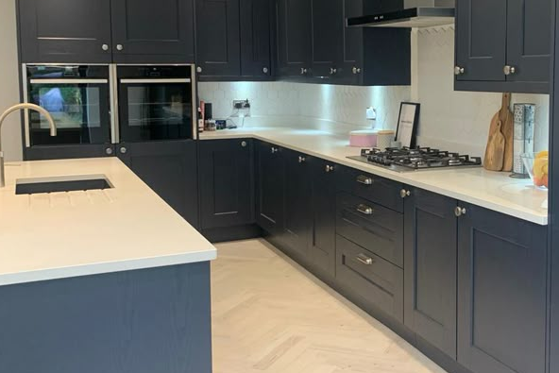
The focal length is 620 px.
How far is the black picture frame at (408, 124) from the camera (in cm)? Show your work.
Opposite edges: (409, 101), (404, 147)
Actual size ≈ 31.1 cm
Size in pixels = √((409 − 404)² + (147 − 101)²) = 46 px
Distance from the camera = focal length × actual size ÷ size in pixels = 620 × 31.1 ÷ 46 = 419.2 cm
